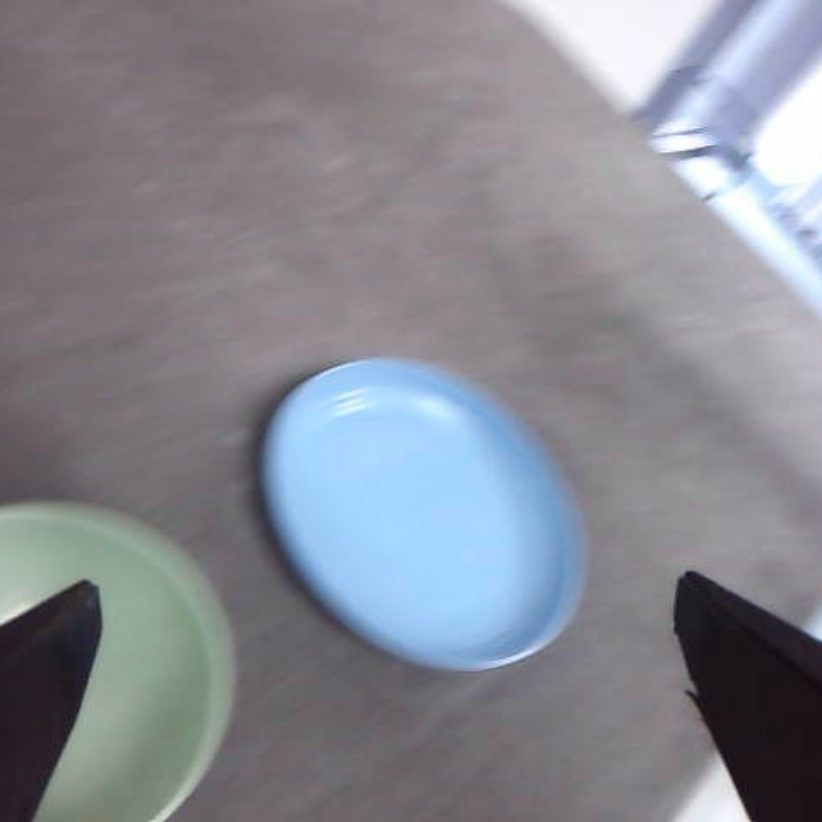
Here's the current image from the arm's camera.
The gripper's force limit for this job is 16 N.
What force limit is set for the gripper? 16 N
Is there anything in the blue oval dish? No, the blue dish is empty.
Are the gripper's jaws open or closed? Open, with the jaws wide apart.
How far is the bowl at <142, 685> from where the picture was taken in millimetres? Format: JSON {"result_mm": 345}
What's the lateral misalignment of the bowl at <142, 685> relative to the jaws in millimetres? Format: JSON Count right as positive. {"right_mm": -111}
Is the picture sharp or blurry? Blurry, with motion blur.
